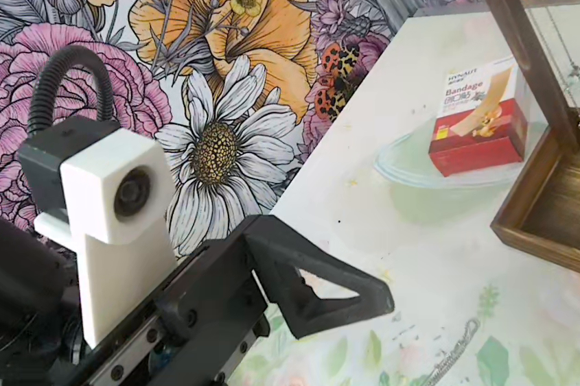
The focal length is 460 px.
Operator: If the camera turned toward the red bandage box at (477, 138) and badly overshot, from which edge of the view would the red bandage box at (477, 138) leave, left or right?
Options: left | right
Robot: left
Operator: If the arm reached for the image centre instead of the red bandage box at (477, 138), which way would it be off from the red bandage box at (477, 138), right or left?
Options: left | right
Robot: left
